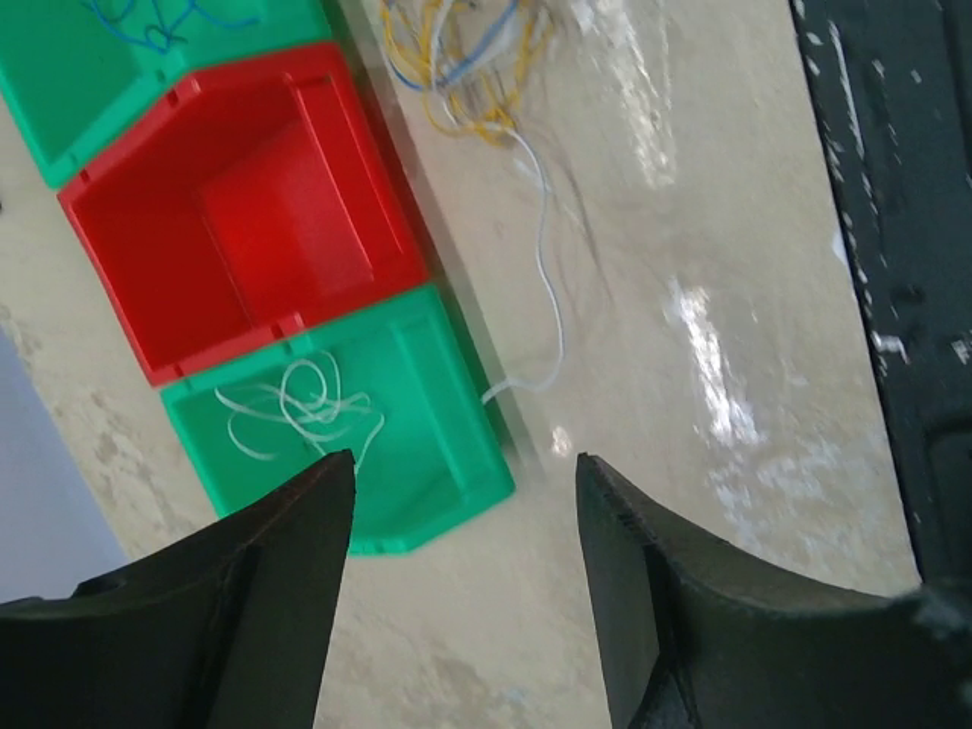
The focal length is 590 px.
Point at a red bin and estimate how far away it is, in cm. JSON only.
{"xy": [240, 220], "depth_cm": 37.2}
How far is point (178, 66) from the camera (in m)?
0.251
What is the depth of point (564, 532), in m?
0.345
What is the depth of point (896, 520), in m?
0.259
